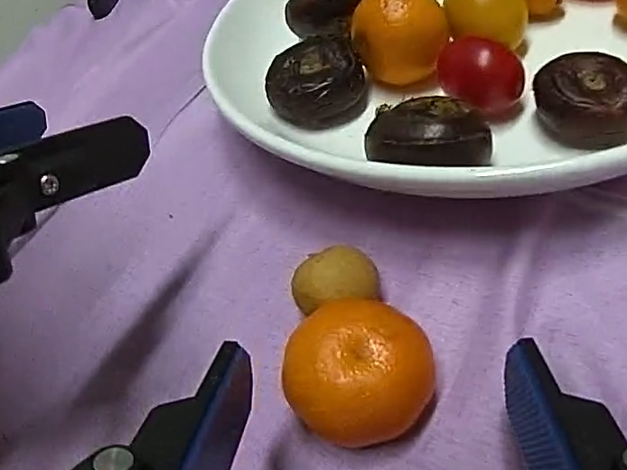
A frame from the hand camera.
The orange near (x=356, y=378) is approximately 3.8 cm in width.
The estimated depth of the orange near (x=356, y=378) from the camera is 12.5 cm.
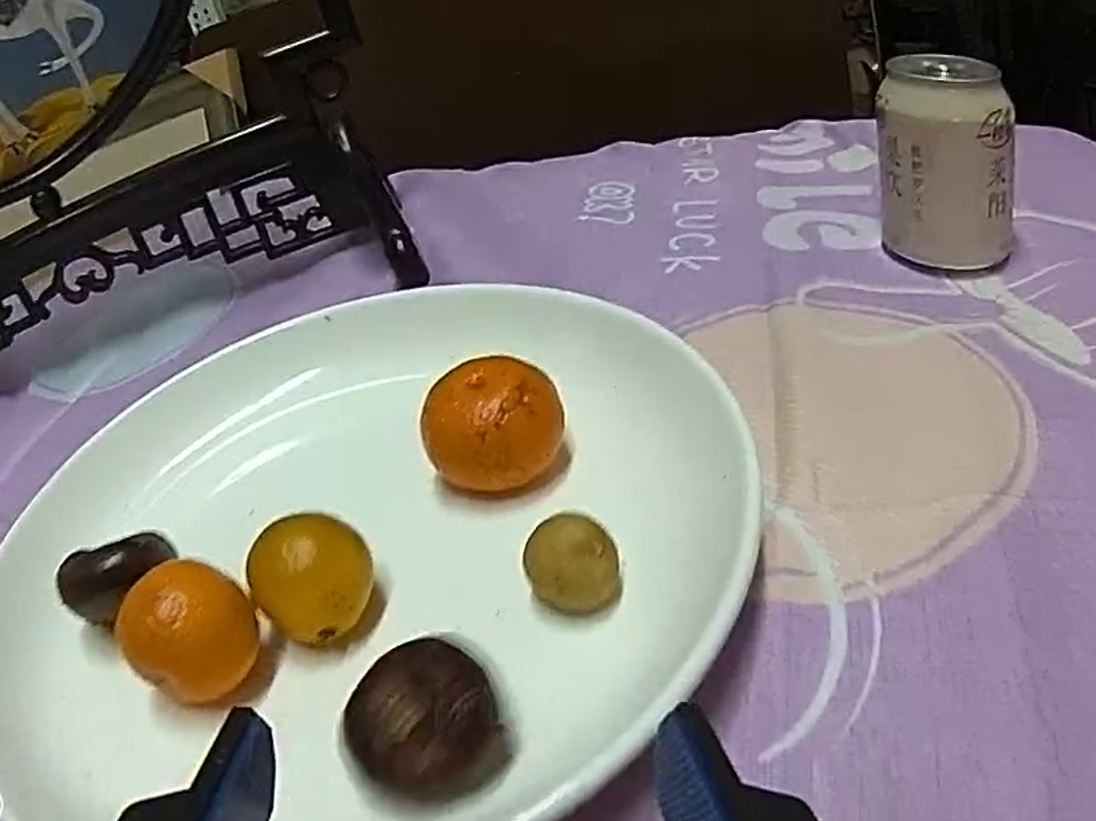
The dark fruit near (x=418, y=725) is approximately 3.6 cm in width.
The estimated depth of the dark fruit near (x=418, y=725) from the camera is 18.2 cm.
